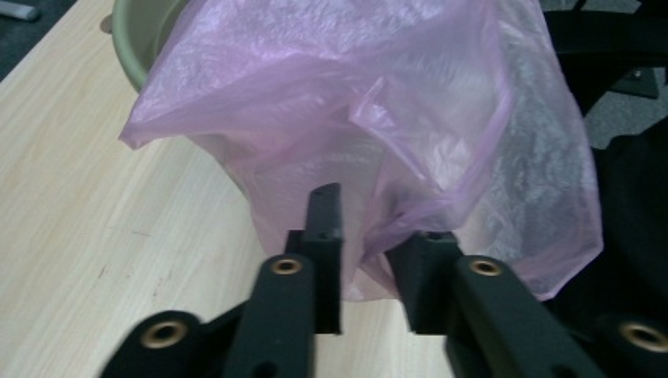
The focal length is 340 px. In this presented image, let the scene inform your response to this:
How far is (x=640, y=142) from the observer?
387 mm

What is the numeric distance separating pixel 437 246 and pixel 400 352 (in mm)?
246

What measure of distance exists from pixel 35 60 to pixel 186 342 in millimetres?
582

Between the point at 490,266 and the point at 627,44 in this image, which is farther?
the point at 627,44

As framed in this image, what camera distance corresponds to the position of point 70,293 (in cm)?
31.4

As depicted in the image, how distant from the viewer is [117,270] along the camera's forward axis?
323 millimetres

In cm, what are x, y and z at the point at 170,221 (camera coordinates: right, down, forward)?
(-16.6, 3.2, 34.6)

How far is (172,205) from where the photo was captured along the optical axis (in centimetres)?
35.4

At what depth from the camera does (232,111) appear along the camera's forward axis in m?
0.092

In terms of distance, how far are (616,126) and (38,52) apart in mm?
1597

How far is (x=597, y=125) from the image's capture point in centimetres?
121.8

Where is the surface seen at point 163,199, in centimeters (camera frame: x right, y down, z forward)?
(-17.9, 1.0, 35.7)

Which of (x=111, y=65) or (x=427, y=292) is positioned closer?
(x=427, y=292)

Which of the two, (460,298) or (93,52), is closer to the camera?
(460,298)

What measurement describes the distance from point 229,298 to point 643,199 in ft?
1.332

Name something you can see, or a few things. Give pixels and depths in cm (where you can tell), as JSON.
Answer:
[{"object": "basin", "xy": [134, 40], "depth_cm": 19.2}, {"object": "bag", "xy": [355, 95]}]

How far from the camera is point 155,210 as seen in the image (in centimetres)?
35.1

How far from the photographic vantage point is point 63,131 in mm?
399
